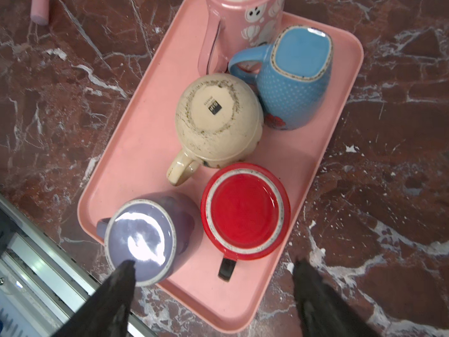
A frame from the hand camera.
> Does the cream mug at (x=218, y=115) have a width smaller than 0.16 m? (yes/no)
Yes
> The spot occupied by the blue mug at (x=293, y=79) is where the cream mug at (x=218, y=115) needs to end up; what move in the camera's left/right, up/down and forward/back directions gets it there? I need it in m. Use signs: + is left and up and forward.
(-0.065, +0.027, -0.022)
